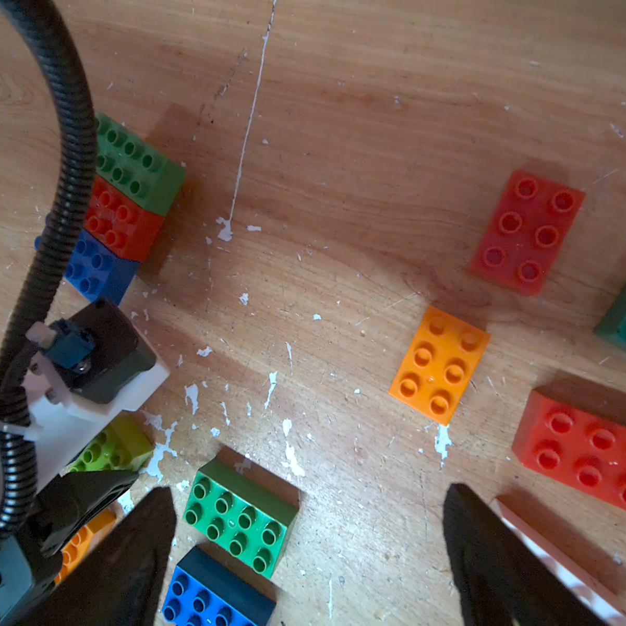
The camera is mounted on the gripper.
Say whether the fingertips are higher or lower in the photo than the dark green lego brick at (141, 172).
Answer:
The fingertips are lower in the photo.
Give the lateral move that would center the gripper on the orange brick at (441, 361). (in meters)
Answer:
Something like 0.063 m to the right.
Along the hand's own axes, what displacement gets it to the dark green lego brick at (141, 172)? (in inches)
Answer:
The gripper should go 4.1 in to the left, 2.4 in up and 6.3 in forward.
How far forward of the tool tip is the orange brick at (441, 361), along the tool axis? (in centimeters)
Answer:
Looks like 8.2 cm.
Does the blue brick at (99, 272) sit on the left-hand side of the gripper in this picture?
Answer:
yep
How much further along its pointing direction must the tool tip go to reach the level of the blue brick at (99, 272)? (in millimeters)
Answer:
139 mm from the fingertips.
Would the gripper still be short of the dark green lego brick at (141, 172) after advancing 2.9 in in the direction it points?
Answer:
yep
